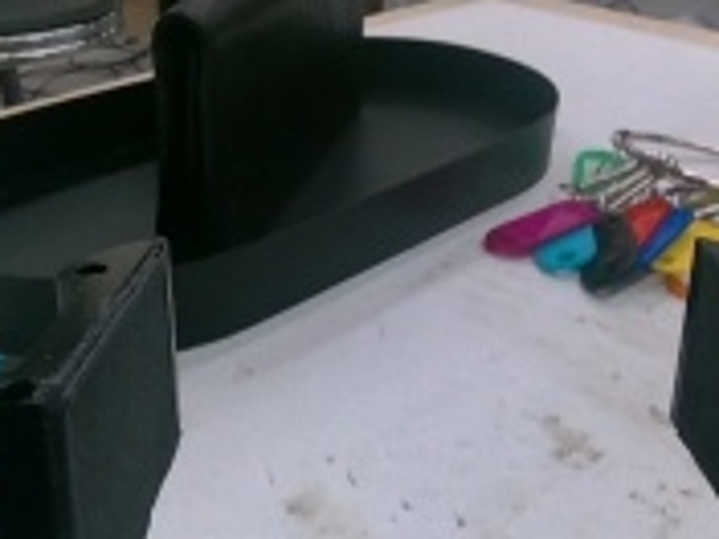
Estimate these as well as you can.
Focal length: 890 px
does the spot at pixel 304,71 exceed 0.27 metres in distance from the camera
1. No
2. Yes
2. Yes
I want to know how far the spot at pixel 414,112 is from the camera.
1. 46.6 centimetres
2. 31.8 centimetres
1. 46.6 centimetres
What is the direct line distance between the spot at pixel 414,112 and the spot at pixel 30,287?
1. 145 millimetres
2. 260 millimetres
2. 260 millimetres
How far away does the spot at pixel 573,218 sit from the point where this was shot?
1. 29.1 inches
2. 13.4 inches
2. 13.4 inches
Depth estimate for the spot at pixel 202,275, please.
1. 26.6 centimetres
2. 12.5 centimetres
1. 26.6 centimetres
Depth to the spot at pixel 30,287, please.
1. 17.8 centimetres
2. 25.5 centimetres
2. 25.5 centimetres
